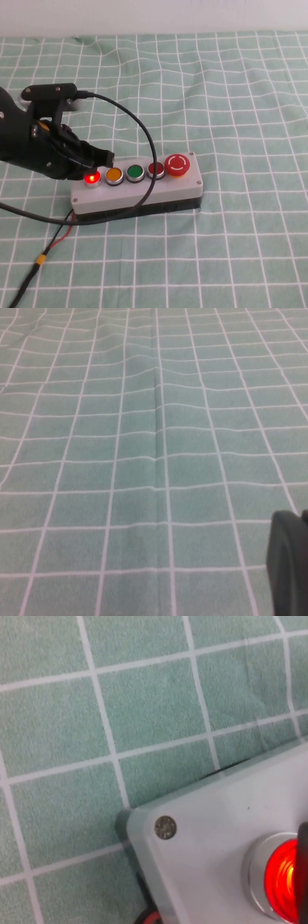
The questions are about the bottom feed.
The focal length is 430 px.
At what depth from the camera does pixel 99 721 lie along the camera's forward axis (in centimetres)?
18.8

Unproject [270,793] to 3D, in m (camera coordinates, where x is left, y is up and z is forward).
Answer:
(-0.035, -0.007, 0.133)

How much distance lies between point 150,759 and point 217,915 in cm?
8.3

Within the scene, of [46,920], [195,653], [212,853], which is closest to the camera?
[212,853]

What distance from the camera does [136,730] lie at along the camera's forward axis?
0.627ft

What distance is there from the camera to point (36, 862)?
0.178 meters

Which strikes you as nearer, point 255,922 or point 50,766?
point 255,922

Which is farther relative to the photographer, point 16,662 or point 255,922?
point 16,662

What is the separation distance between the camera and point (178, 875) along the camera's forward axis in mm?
124

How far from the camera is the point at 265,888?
11.7 cm

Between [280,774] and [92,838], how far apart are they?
0.282 feet

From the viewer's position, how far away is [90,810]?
0.184 metres

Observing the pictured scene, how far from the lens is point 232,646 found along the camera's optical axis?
8.03 inches

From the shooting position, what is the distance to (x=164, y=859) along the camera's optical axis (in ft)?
0.407

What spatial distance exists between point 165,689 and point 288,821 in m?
0.089

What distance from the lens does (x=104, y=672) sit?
190 mm

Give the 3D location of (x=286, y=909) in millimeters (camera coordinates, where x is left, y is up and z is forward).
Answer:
(-35, -37, 115)

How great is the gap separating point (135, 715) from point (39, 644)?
0.163 feet

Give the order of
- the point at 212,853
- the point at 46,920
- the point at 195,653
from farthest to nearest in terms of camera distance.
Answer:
the point at 195,653 → the point at 46,920 → the point at 212,853

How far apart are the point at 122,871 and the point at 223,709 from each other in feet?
0.281

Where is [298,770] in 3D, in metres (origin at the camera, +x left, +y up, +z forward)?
(-0.045, 0.000, 0.135)

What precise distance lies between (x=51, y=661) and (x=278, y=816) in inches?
4.52
